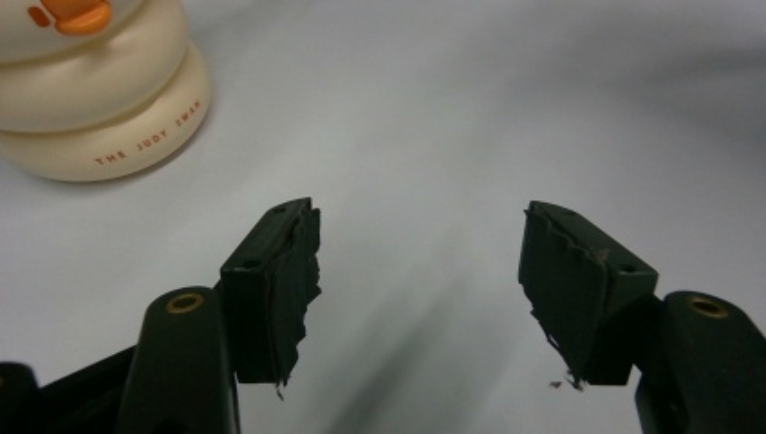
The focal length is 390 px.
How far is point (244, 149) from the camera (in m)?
0.21
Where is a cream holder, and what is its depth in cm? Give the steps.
Pixel: (105, 102)
Edges: (77, 48), (131, 172)
Size in the image = √((131 − 77)² + (172 − 48)²) = 135 px
Actual size ≈ 5.7 cm
Depth = focal length × actual size ÷ size in the image = 390 × 5.7 ÷ 135 = 16.5 cm
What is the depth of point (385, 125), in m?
0.22
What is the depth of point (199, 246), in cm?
17.7
